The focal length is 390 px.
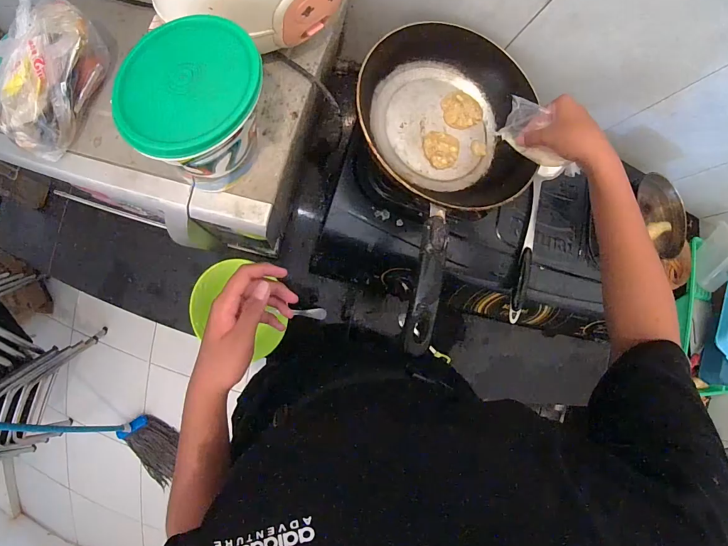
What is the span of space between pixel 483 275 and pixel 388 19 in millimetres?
459

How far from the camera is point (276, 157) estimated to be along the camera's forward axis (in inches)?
14.95

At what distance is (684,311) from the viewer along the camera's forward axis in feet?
2.379

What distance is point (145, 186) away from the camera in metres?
0.357

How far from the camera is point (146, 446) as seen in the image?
4.198 ft

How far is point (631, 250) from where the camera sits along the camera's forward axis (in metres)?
0.336

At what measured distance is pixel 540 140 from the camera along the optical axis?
0.432m

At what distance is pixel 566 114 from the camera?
1.278 feet

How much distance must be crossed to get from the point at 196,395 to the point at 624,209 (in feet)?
1.637

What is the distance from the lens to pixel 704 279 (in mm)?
734

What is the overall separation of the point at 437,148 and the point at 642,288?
0.344 metres

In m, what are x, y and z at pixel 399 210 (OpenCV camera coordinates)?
(0.050, -0.090, 0.551)

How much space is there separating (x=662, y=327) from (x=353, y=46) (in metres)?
0.674

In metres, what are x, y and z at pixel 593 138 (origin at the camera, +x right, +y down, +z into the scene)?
(0.257, -0.150, 0.361)

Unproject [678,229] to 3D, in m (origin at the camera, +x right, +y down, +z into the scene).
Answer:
(0.634, -0.073, 0.590)

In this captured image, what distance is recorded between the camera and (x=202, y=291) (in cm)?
55.5

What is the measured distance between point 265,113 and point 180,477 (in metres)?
0.408

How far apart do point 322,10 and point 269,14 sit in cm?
6.0
